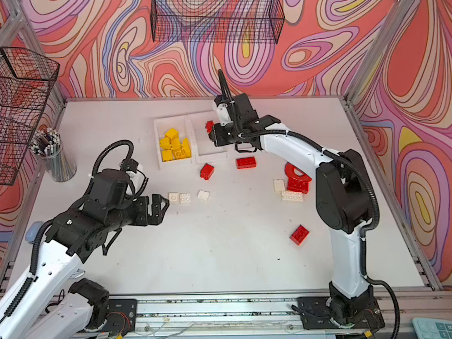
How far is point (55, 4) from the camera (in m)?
0.977
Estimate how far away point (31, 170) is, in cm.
105.6
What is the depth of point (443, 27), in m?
0.817
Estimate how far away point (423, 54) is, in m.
0.885
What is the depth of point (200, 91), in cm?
127.2
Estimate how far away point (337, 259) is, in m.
0.632
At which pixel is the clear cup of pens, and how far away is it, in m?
(46, 144), 0.885 m
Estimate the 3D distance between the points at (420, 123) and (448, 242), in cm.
32.8
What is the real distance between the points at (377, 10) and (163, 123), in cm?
81.3
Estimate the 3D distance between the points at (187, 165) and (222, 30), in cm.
48.8
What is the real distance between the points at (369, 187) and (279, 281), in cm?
42.1
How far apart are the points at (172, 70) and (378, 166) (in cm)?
84.1
